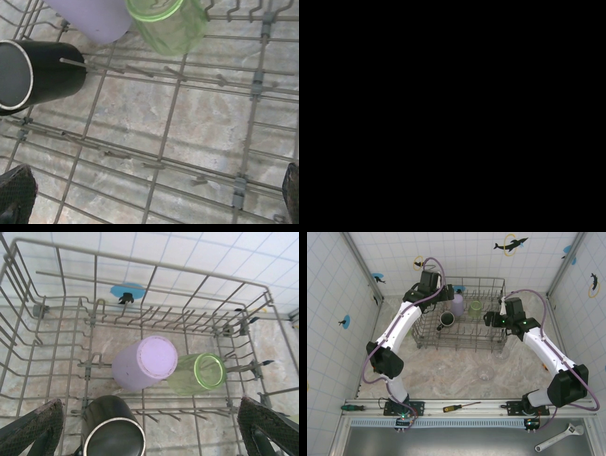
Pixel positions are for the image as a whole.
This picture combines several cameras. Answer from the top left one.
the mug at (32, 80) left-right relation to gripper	left
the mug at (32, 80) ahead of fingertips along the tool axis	0.18 metres
